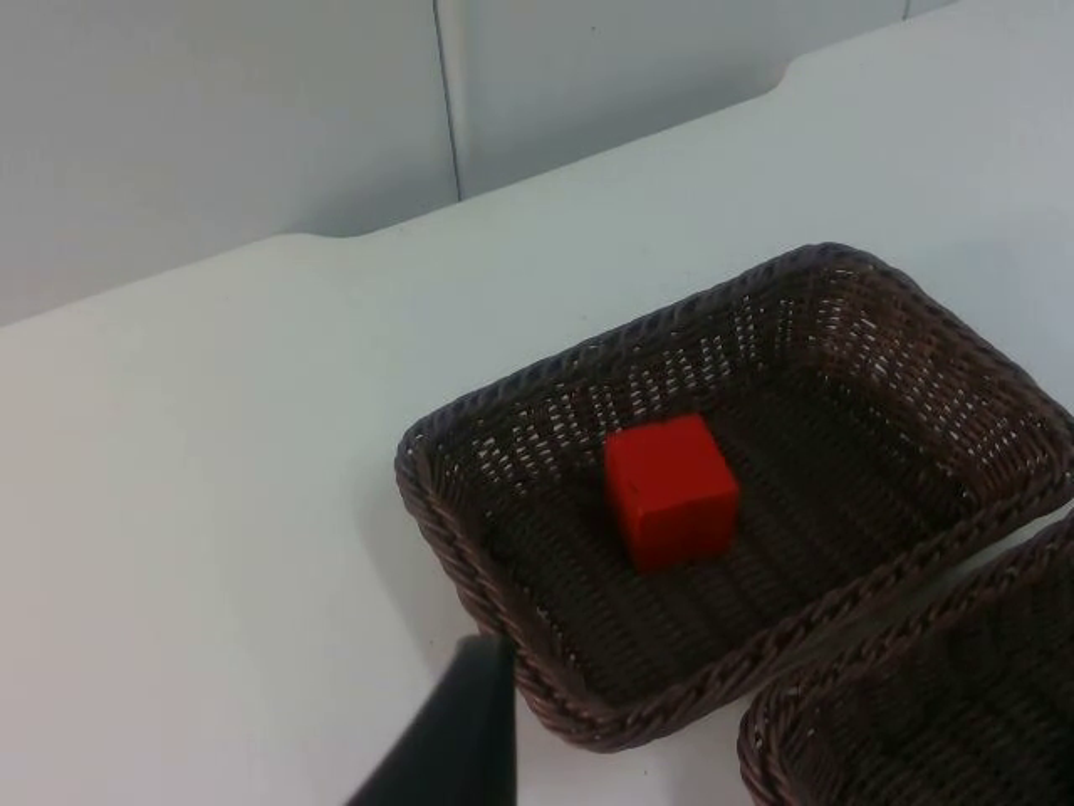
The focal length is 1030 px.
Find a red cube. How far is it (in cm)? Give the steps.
Location: (673, 487)
Endpoints: (656, 423), (689, 559)
Size in the image = √((689 - 656)² + (559 - 423)²) = 140 px
Actual size ≈ 6.8 cm
Distance from the camera = focal length · actual size / size in the image = 1030 · 6.8 / 140 = 50.0 cm
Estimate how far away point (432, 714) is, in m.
0.115
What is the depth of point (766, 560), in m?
0.508
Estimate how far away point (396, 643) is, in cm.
50.1
